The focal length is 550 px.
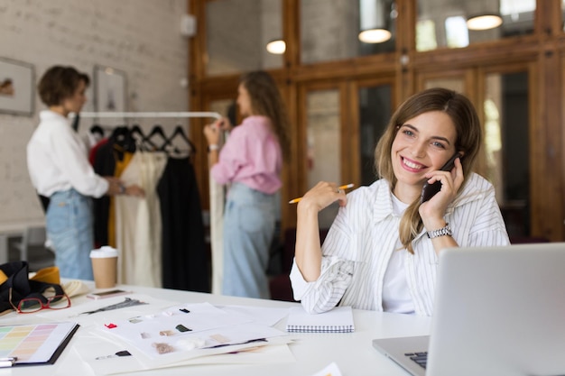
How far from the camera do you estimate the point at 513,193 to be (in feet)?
14.9

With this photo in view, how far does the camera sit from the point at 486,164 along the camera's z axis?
4617 millimetres

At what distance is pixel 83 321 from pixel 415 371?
846 mm

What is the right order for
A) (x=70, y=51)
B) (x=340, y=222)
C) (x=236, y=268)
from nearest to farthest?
(x=340, y=222), (x=236, y=268), (x=70, y=51)

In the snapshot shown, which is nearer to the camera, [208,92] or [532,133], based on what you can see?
[532,133]

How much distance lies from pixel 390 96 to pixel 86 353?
4238mm

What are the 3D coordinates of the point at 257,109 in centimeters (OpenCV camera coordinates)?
(-15, -47, 331)

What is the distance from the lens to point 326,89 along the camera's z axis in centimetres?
524

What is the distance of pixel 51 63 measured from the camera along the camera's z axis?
4.23 m

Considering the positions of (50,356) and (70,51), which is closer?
(50,356)

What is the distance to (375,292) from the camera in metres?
1.61

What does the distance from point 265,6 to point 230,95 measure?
94 centimetres

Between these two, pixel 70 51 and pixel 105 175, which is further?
pixel 70 51

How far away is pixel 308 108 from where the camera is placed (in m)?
5.34

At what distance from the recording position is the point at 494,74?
15.0 feet

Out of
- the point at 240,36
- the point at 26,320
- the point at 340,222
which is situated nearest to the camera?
the point at 26,320

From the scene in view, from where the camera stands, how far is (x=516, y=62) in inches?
176

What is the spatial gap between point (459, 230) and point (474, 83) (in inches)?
131

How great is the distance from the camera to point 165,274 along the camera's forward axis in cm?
364

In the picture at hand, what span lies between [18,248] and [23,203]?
0.41 meters

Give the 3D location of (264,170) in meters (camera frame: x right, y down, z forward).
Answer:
(-0.10, -0.10, 3.24)

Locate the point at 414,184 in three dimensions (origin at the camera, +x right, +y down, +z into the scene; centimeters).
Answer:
(41, -1, 174)

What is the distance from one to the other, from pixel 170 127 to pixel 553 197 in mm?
3479
